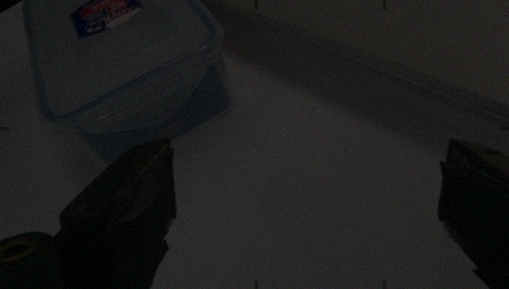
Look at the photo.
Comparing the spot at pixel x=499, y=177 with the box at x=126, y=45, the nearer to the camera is the spot at pixel x=499, y=177.
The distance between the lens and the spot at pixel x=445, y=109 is 245mm.
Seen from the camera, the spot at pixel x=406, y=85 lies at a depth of 265mm.
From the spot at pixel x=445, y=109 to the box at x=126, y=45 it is 219mm.
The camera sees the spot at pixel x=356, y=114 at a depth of 262mm.
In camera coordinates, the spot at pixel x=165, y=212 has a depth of 92mm.
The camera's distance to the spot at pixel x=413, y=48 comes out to 264mm.
